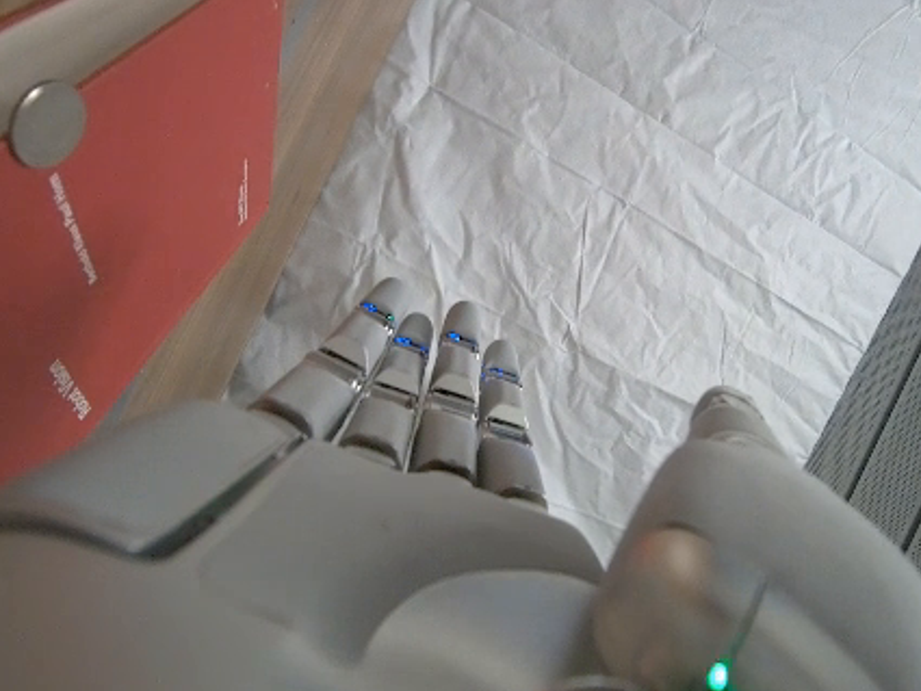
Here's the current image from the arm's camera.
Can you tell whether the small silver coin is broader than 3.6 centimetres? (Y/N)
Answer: N
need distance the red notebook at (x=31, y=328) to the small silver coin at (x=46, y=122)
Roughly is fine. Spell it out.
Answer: seven centimetres
